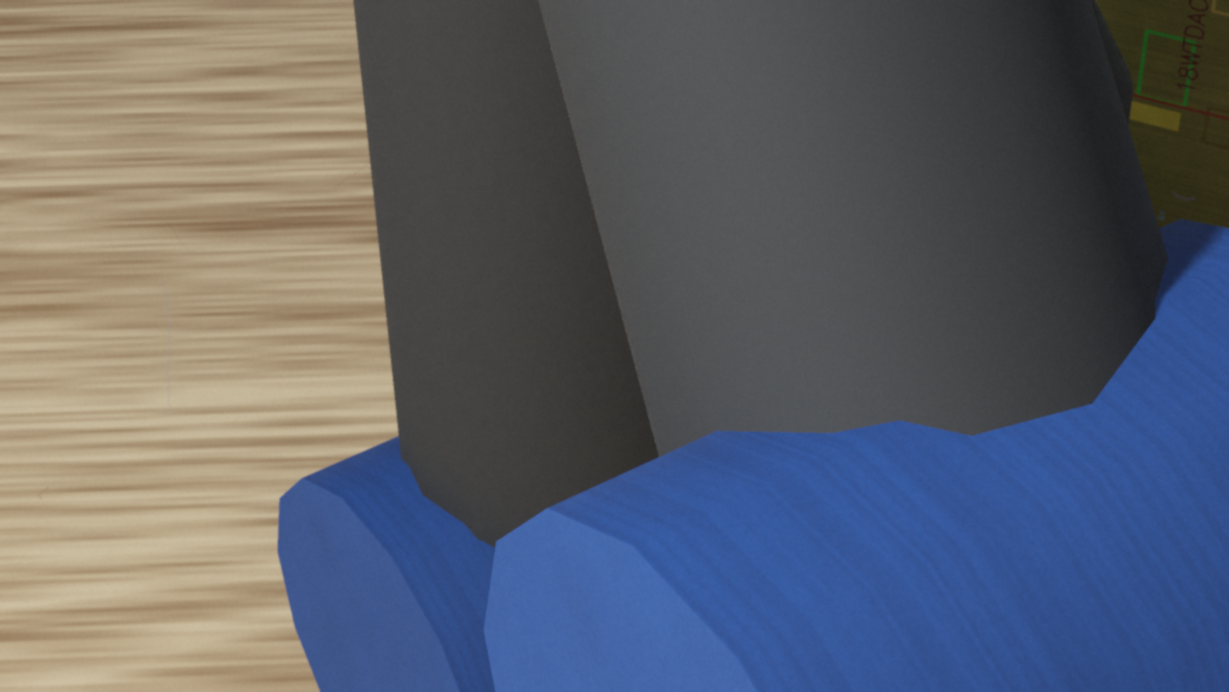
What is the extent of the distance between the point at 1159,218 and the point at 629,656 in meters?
0.56

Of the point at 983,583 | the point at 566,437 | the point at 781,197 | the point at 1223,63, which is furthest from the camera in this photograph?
the point at 1223,63

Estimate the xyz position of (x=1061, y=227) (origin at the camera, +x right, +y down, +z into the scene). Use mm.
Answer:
(56, -15, 370)

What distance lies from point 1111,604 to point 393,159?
253 mm

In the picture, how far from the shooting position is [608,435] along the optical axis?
0.59 meters

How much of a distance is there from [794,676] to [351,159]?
0.66 metres

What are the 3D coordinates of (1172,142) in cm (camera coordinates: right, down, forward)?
(16.5, -6.0, 86.4)

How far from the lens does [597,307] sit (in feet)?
1.88

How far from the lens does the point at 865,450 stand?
0.36m

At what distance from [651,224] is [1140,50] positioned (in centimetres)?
49.5

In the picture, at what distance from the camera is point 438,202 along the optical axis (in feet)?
1.85

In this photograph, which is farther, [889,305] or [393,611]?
[393,611]

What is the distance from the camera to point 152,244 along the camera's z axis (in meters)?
0.94

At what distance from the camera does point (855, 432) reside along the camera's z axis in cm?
36.1

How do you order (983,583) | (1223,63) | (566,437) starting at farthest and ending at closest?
(1223,63)
(566,437)
(983,583)

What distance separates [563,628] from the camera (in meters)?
0.37

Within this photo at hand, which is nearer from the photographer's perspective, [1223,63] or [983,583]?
[983,583]

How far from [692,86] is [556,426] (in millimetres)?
221

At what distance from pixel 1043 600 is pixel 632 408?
25.2 cm

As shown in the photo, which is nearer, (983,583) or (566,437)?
(983,583)

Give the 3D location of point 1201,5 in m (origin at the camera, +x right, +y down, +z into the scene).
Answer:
(0.167, -0.097, 0.830)

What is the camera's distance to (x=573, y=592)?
1.201ft

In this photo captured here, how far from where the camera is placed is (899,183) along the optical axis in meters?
0.36
